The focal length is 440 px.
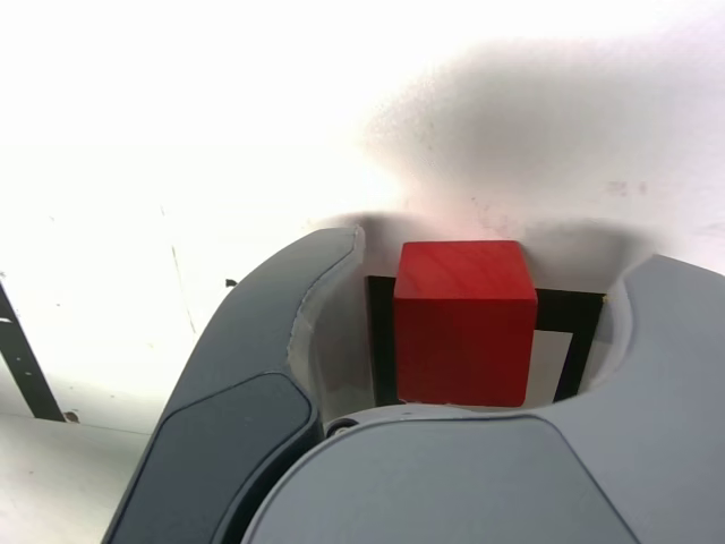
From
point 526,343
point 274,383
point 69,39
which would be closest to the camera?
point 274,383

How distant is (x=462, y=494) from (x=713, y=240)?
14.3 cm

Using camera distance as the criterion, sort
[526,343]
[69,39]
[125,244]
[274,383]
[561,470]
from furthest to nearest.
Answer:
[125,244] → [69,39] → [526,343] → [274,383] → [561,470]

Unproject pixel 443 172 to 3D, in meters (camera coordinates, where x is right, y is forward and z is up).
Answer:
(0.028, 0.147, 0.033)

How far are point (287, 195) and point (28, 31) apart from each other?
0.10 m

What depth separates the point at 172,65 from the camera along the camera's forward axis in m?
0.14

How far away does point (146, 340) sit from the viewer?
205 mm

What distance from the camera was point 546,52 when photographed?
12.6 cm

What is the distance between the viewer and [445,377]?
13.2cm

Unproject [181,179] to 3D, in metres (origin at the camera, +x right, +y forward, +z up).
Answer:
(-0.066, 0.163, 0.034)

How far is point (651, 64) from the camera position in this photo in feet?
0.41

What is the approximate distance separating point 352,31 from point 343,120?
2.6cm

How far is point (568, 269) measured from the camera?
0.16 m

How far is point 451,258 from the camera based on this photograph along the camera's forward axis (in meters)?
0.14

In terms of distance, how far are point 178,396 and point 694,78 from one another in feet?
0.51

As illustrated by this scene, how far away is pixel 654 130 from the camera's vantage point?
0.431 ft

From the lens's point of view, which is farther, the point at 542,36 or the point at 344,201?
the point at 344,201

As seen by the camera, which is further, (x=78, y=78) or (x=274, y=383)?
(x=78, y=78)

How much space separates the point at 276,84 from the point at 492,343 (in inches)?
4.12

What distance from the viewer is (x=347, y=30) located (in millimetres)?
131

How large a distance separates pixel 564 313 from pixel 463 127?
79mm

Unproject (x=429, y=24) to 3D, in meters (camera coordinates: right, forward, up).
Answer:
(0.021, 0.127, 0.072)

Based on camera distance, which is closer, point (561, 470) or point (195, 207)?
point (561, 470)
